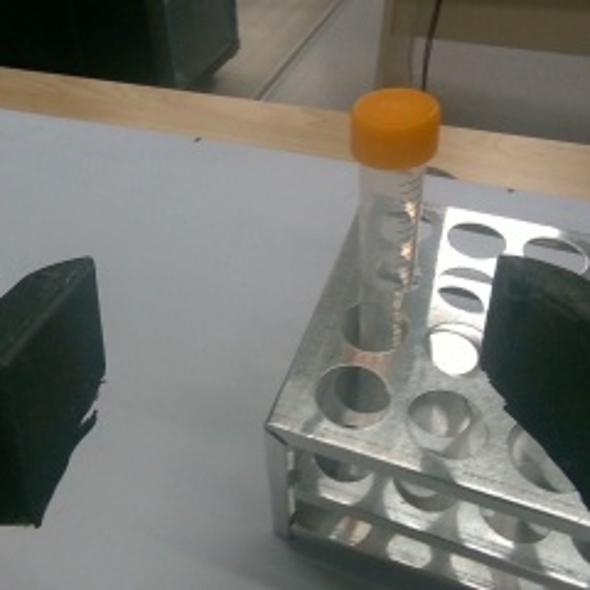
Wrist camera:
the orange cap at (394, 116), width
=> 2.0 cm
